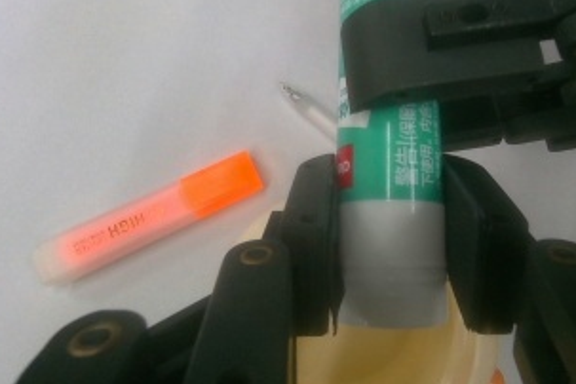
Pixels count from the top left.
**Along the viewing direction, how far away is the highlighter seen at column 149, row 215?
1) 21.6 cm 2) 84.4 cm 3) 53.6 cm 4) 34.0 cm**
1

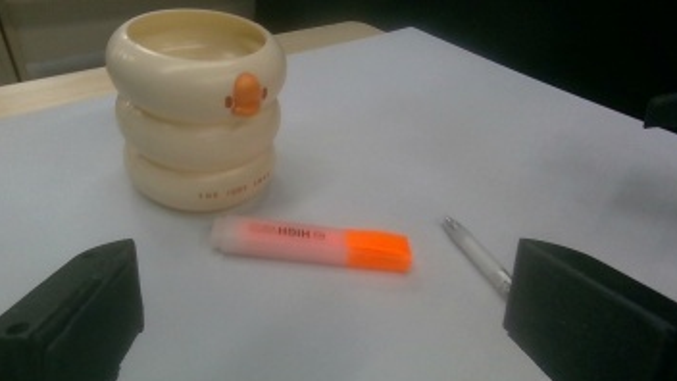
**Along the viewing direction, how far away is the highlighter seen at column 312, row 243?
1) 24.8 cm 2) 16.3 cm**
1

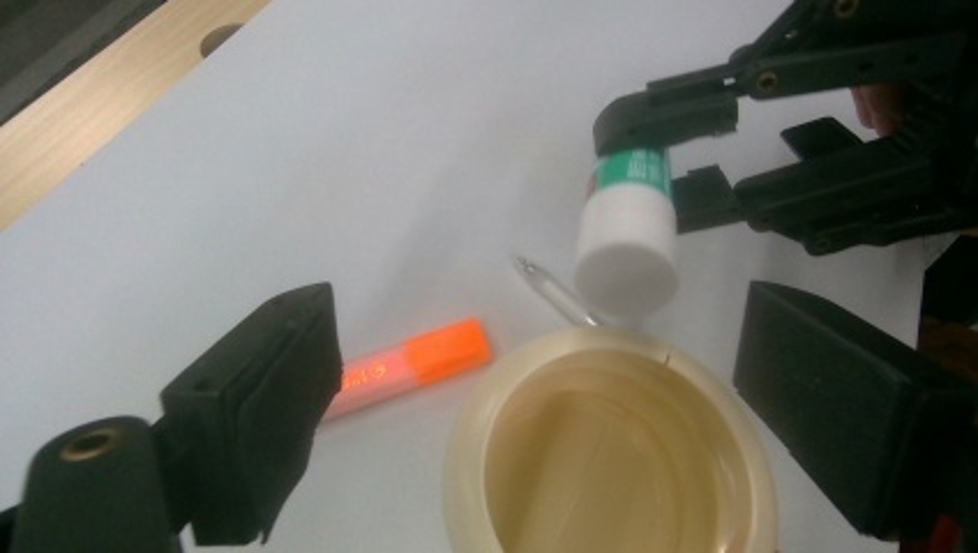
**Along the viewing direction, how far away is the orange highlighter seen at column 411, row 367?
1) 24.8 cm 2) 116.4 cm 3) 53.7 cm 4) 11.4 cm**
1

